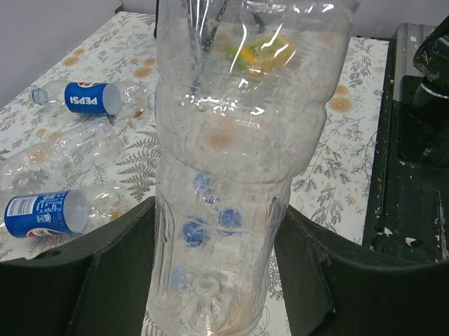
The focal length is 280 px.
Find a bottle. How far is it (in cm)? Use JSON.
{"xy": [122, 99], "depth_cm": 49.4}
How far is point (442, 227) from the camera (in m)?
0.335
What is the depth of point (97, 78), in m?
0.594
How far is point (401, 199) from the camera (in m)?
0.367
